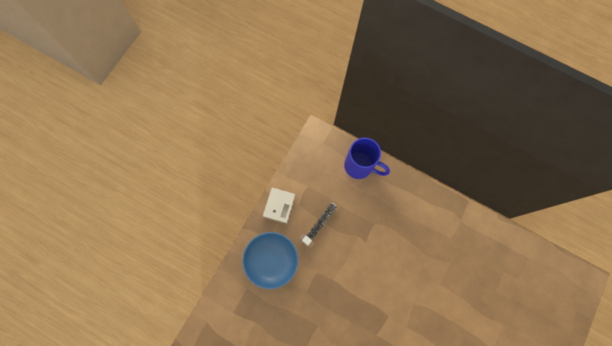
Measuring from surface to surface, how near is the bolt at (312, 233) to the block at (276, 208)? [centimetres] 4.5 centimetres
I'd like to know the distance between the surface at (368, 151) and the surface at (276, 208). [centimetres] 25.9 centimetres
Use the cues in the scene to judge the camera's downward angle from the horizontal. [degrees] 76°
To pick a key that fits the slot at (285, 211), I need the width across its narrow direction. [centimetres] 1.3 centimetres
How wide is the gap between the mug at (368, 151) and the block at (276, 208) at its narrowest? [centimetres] 13.9 centimetres
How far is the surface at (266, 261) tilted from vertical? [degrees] 90°
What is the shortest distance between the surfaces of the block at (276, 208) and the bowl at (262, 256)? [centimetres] 3.1 centimetres
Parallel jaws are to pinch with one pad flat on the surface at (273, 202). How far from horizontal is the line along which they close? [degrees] 90°
